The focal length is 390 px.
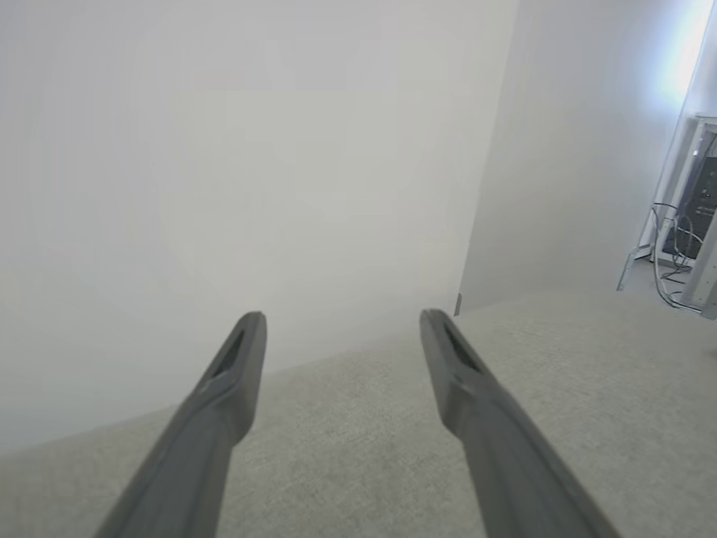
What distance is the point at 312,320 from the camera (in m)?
0.489

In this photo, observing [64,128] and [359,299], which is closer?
[64,128]

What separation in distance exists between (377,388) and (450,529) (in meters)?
0.108

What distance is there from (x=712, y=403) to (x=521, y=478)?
32.1 cm

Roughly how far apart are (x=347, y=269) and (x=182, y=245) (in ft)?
0.687

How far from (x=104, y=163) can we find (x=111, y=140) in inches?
0.75

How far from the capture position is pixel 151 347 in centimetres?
36.6

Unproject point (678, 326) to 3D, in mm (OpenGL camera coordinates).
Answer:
(340, -61, -418)

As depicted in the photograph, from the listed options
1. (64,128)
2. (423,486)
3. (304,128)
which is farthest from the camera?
(304,128)

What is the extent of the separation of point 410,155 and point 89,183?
1.189ft

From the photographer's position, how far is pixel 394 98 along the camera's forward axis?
0.462m

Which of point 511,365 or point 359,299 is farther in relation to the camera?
point 359,299

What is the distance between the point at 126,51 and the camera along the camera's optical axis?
0.274 meters

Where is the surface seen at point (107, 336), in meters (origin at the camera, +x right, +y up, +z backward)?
(-0.224, -0.061, -0.338)

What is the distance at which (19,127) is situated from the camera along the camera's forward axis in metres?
0.250

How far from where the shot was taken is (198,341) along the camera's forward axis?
15.62 inches

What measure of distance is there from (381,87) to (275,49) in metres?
0.139

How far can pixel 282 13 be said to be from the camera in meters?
0.345

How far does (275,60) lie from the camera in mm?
355

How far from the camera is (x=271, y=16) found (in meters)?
0.339

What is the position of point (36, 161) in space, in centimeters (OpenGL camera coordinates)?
(-23.2, 7.7, -26.5)

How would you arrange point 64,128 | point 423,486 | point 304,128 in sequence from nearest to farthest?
point 423,486
point 64,128
point 304,128
